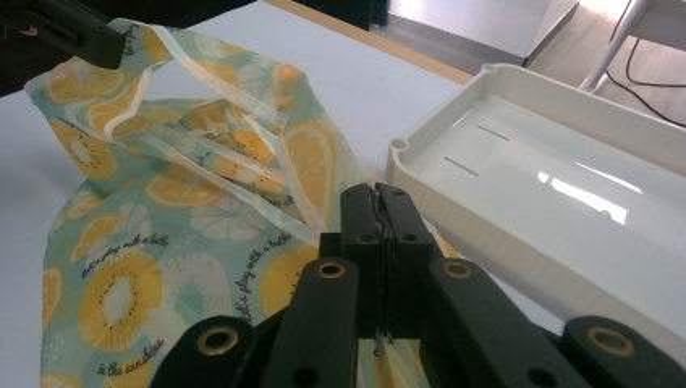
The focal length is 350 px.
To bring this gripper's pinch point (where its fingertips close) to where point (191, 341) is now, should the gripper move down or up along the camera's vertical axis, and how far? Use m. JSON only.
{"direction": "down", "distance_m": 0.017}

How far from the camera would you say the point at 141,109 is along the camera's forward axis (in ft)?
0.679

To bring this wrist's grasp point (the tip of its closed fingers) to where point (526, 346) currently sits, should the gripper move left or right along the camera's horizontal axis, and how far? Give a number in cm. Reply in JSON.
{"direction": "right", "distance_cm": 1.8}

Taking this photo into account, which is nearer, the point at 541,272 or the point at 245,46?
the point at 541,272

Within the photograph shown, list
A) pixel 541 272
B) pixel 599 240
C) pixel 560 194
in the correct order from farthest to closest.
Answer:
pixel 560 194, pixel 599 240, pixel 541 272

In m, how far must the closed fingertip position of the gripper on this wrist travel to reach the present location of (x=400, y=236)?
0.032

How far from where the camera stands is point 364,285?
80mm

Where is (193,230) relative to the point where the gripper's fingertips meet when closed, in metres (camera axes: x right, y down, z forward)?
(-0.083, 0.012, 0.063)

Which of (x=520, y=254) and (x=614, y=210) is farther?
(x=614, y=210)

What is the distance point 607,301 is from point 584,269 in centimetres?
5.1

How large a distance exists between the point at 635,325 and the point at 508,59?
161.0 centimetres

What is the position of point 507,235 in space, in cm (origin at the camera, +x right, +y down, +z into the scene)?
(11.0, 2.8, 23.4)

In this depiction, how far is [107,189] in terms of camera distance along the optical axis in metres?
0.218

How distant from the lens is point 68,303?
16.9 cm

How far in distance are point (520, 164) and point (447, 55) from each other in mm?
1528

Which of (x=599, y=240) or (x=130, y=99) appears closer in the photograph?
(x=130, y=99)

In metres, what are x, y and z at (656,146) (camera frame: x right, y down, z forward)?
(0.283, -0.042, 0.315)

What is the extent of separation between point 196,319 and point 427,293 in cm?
12.3

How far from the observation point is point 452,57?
5.443 ft

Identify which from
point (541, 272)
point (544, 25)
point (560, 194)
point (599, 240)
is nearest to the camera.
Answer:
point (541, 272)

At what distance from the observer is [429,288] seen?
0.232ft

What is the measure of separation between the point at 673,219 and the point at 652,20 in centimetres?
140.8

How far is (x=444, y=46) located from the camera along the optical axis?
5.539 ft

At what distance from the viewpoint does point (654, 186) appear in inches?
12.03

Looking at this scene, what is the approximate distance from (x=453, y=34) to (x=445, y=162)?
154.9 centimetres

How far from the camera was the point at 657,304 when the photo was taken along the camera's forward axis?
0.240 meters

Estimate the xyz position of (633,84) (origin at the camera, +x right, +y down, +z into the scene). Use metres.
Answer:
(1.205, -0.450, 1.446)
